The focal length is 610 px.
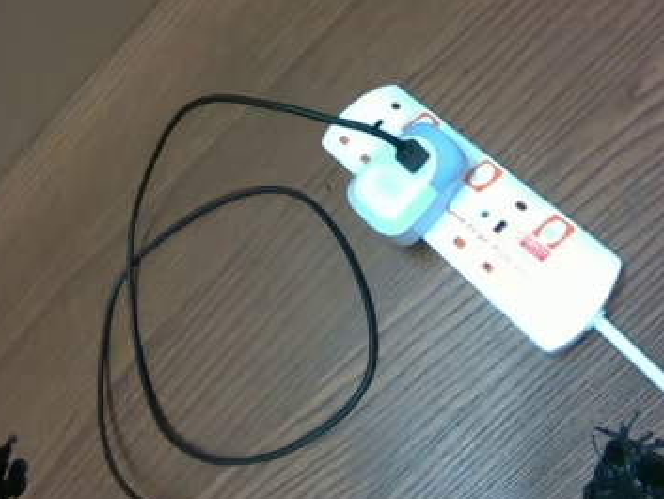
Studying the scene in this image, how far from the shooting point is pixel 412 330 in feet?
1.295

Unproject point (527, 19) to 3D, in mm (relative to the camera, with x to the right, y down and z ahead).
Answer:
(133, -156, 420)

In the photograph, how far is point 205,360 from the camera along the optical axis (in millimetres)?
446

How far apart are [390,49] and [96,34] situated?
28.3cm

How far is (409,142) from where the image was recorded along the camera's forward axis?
0.354 metres

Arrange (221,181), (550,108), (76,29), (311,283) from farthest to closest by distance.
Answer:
(76,29), (221,181), (311,283), (550,108)

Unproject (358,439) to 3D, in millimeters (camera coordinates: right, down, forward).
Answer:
(16, 121, 390)

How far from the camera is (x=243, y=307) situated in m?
0.446

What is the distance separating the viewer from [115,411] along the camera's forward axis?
46.5 centimetres

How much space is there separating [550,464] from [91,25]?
1.673 ft

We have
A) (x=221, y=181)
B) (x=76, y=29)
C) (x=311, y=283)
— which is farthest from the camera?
(x=76, y=29)

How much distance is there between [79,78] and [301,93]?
9.53 inches

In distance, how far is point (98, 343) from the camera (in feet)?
1.598

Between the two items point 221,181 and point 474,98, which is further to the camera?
point 221,181

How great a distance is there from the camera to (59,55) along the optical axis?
1.783 ft

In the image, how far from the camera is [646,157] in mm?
369

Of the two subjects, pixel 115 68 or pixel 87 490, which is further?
pixel 115 68

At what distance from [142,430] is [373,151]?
266 mm

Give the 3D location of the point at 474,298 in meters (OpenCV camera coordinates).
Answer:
(0.088, 0.030, 0.386)

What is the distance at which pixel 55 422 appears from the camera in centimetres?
48.3

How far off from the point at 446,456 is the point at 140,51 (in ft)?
1.433

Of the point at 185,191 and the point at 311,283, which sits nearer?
the point at 311,283

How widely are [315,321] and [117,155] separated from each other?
25.0 centimetres
